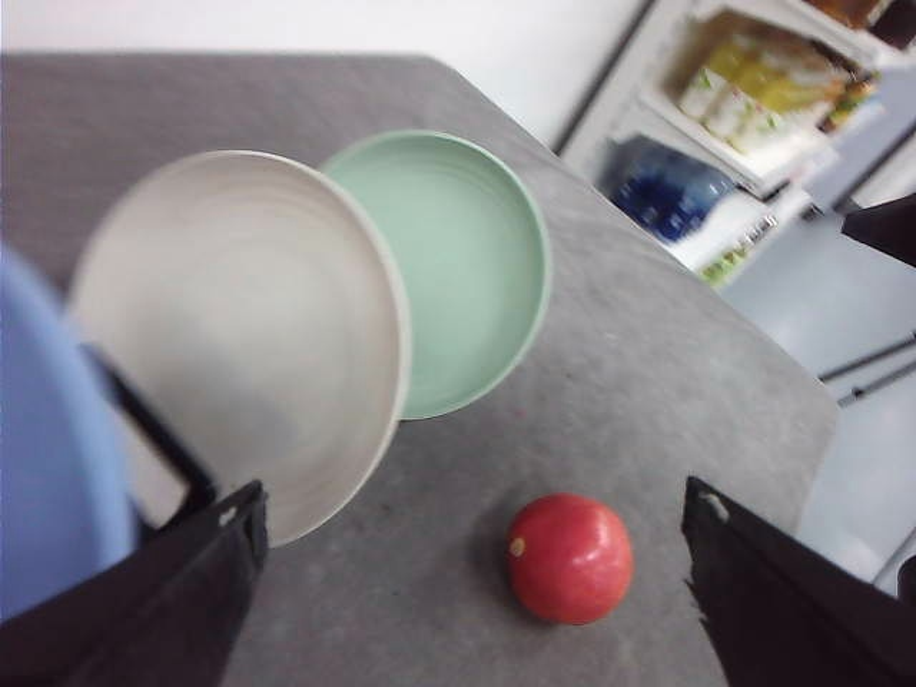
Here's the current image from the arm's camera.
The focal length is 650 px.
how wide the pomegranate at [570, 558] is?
3.2 inches
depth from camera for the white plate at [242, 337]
14.4 inches
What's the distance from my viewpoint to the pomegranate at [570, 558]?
15.6 inches
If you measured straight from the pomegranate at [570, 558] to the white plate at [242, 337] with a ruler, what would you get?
9.2 inches
